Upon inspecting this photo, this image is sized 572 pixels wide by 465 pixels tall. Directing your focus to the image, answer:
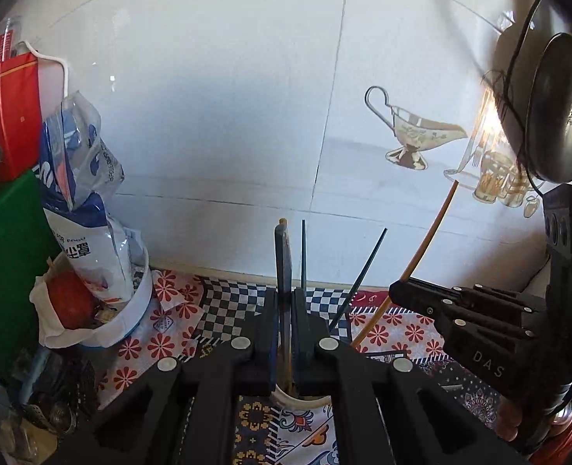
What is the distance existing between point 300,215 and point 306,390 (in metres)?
0.237

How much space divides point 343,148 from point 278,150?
0.067 meters

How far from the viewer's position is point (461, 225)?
27.9cm

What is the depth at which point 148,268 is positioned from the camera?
0.922 feet

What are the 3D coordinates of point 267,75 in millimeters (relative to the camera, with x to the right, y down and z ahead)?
(-17, -147, 188)

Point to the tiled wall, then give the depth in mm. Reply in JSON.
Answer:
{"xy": [207, 122], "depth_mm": 220}

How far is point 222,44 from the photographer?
0.167 meters

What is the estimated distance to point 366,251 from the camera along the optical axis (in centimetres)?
32.0

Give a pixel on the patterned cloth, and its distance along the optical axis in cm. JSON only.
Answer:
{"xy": [414, 332], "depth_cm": 34.4}

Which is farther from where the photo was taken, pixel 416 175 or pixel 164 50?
pixel 416 175

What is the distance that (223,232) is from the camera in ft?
1.031

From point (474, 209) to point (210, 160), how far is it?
353 mm

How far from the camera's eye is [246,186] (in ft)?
0.881

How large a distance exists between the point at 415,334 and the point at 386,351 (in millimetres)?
71

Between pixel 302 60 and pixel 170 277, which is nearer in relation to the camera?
pixel 302 60

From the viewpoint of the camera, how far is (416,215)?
10.89 inches

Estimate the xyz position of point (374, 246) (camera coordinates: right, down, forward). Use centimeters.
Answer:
(12.2, 1.8, 31.4)

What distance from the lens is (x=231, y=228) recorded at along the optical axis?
309mm

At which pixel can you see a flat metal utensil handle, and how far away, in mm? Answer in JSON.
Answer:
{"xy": [283, 258], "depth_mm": 128}

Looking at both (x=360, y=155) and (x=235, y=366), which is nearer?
(x=235, y=366)

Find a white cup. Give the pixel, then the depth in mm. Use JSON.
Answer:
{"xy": [285, 399], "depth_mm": 187}
